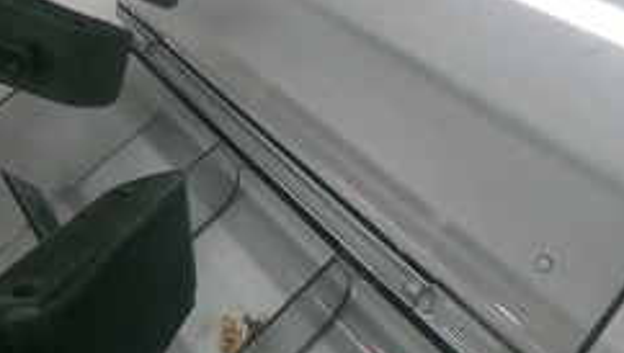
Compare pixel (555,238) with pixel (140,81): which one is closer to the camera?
Pixel (555,238).
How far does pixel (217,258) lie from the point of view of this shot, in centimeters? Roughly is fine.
Roughly 19 cm.
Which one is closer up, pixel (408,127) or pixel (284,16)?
Pixel (408,127).
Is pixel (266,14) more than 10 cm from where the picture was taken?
Yes.
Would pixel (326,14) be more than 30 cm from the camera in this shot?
No.
